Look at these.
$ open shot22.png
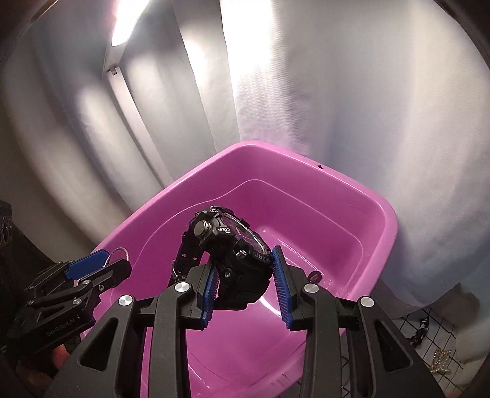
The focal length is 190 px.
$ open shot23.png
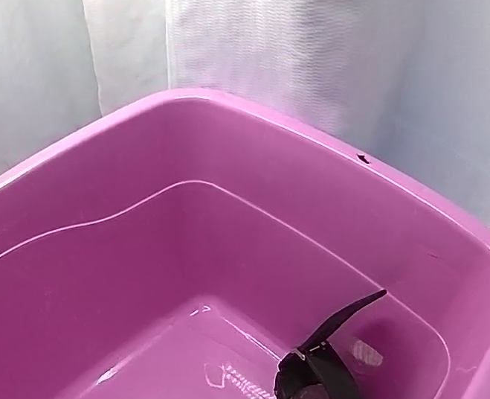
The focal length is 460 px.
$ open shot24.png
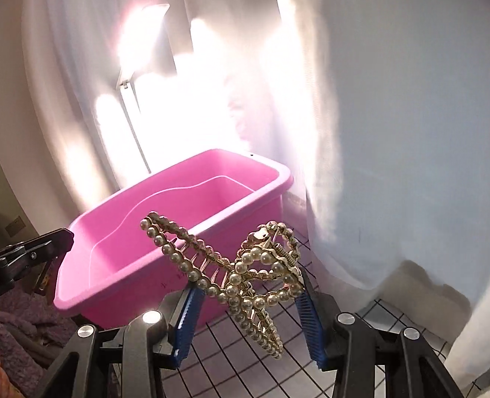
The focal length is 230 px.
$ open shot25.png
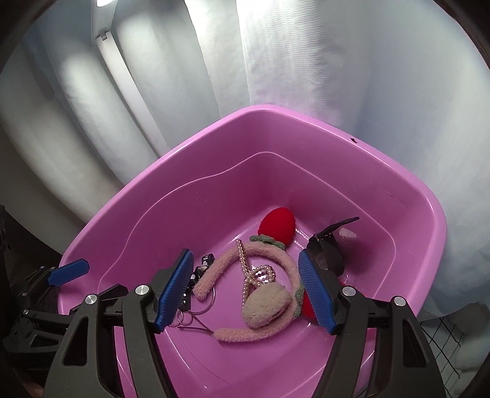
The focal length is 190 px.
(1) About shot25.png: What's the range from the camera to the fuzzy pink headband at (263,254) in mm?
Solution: Somewhere near 272 mm.
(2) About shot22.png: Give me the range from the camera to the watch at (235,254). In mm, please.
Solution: It's 94 mm away.
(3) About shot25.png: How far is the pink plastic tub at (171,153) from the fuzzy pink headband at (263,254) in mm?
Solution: Somewhere around 187 mm.
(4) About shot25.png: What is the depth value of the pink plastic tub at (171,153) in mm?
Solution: 191 mm.
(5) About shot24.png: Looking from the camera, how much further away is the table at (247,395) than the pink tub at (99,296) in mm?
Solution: 32 mm.
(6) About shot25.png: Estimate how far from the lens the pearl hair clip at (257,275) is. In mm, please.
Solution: 251 mm.
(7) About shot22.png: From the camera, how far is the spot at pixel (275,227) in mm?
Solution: Looks like 361 mm.
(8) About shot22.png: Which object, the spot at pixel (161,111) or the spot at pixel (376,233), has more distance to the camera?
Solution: I think the spot at pixel (161,111).
